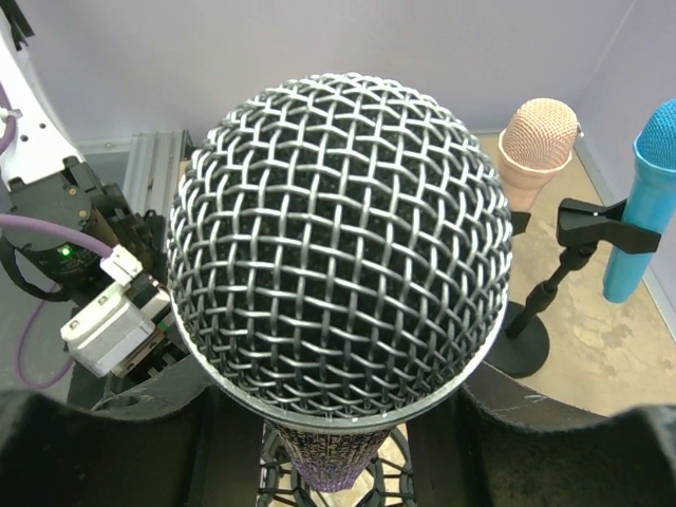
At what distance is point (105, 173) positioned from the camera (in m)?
0.795

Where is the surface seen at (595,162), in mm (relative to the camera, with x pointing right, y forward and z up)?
(460, 814, 163)

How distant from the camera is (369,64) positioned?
76.2cm

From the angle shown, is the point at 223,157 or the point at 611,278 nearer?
the point at 223,157

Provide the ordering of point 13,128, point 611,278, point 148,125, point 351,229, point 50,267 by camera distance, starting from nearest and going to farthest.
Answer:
point 351,229, point 50,267, point 13,128, point 611,278, point 148,125

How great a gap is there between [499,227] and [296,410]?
4.6 centimetres

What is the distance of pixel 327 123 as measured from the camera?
0.235ft

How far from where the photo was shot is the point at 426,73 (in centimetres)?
78.6

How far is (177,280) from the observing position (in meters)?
0.079

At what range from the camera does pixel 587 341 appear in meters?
0.623

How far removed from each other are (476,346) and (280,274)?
0.123ft

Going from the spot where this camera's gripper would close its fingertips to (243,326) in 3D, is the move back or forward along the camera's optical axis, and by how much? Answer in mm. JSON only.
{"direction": "back", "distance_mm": 77}

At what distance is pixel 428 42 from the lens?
73.8cm

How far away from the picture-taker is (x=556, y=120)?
0.294 m

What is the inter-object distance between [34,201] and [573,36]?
0.805 metres

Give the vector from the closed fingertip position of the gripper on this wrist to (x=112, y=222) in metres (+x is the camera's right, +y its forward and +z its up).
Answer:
(-0.196, 0.253, 0.055)

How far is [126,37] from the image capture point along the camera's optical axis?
68.1 centimetres

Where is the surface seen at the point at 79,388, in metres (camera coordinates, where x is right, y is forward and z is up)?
(-0.332, 0.585, -0.173)

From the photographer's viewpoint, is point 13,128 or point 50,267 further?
point 13,128

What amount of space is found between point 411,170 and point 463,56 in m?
0.787

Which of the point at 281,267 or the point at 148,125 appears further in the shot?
the point at 148,125

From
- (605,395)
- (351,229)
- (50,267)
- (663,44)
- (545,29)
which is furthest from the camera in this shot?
(545,29)

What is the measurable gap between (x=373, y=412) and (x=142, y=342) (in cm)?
28.7

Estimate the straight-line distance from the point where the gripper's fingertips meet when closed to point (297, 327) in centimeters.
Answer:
8.1

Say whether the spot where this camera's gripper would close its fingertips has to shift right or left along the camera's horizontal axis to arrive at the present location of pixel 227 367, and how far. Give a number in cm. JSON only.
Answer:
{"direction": "left", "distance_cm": 1.7}

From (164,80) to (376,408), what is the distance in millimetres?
824

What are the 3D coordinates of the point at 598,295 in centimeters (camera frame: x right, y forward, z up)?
(38.0, 66.3, -6.1)
